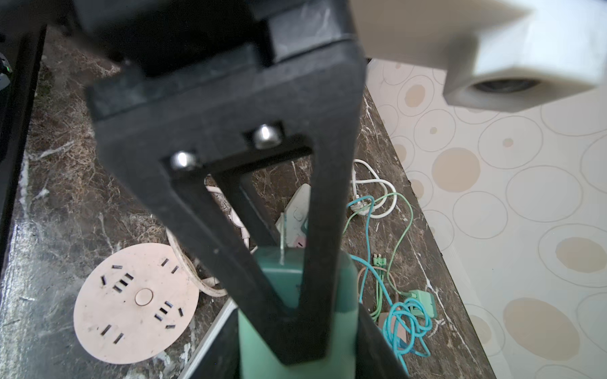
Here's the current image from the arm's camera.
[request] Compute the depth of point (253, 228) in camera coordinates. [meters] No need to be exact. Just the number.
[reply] 0.10
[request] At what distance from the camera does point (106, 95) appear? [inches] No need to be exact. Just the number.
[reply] 2
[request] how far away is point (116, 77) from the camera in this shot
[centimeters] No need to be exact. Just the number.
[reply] 5
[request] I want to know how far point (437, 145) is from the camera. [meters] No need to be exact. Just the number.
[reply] 0.60
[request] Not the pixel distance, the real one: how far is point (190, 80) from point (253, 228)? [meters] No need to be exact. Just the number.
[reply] 0.07
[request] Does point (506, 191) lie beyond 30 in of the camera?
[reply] No.
